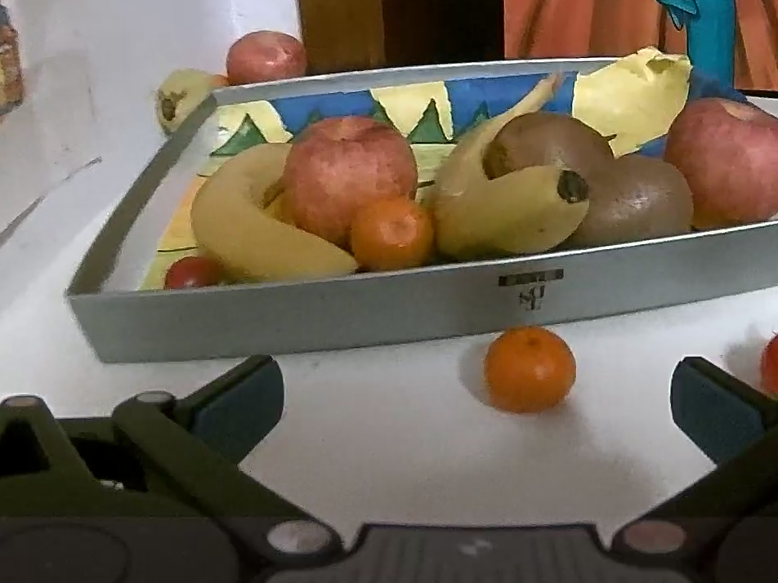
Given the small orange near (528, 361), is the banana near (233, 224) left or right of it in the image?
left
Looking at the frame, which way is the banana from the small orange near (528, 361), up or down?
up
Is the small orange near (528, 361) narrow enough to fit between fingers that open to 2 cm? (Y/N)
N
